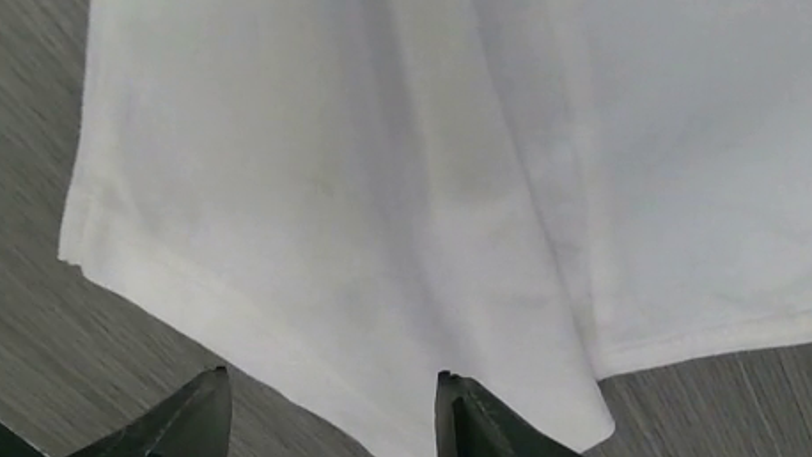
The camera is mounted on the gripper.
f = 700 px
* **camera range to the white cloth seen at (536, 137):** 191 millimetres
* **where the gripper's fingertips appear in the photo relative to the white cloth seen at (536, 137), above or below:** below
